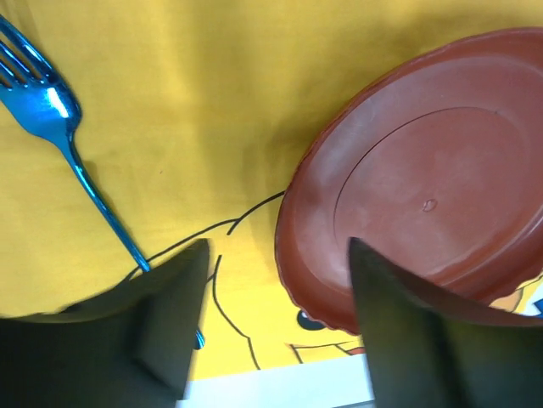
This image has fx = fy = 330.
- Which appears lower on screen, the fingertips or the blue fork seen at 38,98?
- The fingertips.
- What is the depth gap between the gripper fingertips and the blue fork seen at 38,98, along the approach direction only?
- 2.3 cm.
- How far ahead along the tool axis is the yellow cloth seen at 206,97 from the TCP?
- 3.3 cm.
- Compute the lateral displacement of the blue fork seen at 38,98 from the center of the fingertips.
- 8.6 cm left.
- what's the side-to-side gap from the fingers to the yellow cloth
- 2.8 cm left.
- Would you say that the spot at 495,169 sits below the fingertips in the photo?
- No.
